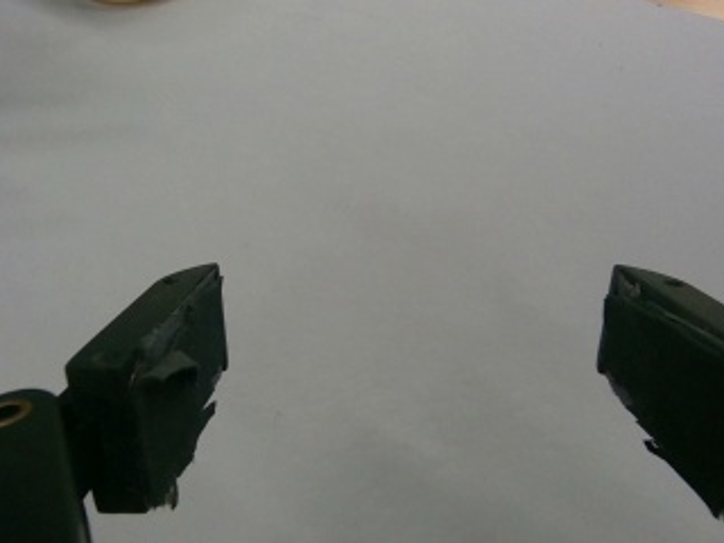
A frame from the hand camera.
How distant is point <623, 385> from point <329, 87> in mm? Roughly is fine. About 234 mm, straight-line.
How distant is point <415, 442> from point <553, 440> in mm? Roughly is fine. About 46 mm, straight-line.
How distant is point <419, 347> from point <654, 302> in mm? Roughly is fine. About 106 mm, straight-line.
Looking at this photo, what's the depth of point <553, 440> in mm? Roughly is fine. It's 163 mm away.
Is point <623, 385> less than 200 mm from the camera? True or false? true
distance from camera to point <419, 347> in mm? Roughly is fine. Estimated at 183 mm.
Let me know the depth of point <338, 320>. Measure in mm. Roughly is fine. That's 190 mm.
